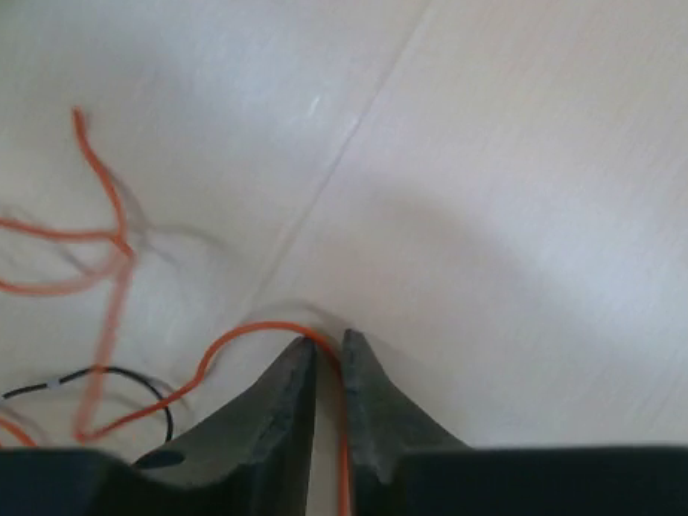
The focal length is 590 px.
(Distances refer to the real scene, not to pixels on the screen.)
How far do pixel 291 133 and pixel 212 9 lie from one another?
0.036 meters

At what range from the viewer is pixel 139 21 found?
0.480ft

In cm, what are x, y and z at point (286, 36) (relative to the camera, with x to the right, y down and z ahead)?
(-1.4, -5.5, 14.6)

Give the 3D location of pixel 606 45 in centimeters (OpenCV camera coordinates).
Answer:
(6.5, -5.2, 14.4)

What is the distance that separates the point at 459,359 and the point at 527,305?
0.89 inches

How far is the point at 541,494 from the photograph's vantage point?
32 millimetres

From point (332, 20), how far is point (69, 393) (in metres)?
0.120

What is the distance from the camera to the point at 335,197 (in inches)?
5.90

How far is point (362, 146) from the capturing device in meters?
0.148

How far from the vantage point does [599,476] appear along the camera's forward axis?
1.27 inches

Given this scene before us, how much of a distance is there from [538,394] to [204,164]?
0.347ft

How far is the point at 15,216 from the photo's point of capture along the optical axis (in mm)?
153

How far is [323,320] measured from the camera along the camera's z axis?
154 millimetres

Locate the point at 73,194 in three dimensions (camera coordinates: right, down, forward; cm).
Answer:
(-6.9, -1.6, 15.2)

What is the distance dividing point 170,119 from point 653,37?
0.397 ft

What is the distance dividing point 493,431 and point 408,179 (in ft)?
0.233

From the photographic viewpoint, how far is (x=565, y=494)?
1.25 inches

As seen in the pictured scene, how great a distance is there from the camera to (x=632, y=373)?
0.153 meters
